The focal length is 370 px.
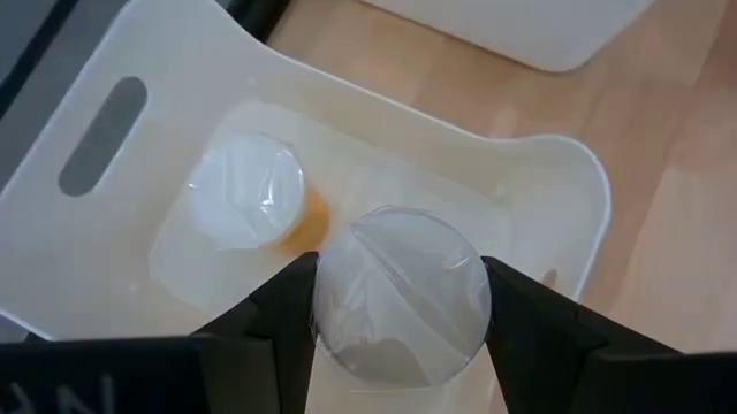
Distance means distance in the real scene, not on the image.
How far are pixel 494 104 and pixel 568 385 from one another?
0.179 meters

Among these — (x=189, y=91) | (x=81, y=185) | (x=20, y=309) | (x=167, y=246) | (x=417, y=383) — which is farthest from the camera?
(x=167, y=246)

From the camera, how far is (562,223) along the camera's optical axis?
6.09 inches

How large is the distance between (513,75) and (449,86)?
37mm

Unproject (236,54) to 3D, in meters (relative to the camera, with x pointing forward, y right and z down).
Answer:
(0.176, -0.064, -0.074)

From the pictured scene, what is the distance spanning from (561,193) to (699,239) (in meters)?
0.099

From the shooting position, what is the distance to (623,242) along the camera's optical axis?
194 mm

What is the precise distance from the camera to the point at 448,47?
8.71 inches

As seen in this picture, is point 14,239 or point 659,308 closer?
point 14,239

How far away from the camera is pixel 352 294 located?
90 millimetres

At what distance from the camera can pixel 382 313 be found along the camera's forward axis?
8.9 cm

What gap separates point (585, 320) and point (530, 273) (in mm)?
111

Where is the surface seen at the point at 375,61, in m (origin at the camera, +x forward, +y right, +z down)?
(0.223, 0.003, -0.090)

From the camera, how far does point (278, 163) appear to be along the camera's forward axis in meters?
0.143

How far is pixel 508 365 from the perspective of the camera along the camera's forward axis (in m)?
0.085

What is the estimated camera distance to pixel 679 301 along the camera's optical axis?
18.7 cm

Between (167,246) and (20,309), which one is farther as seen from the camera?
(167,246)
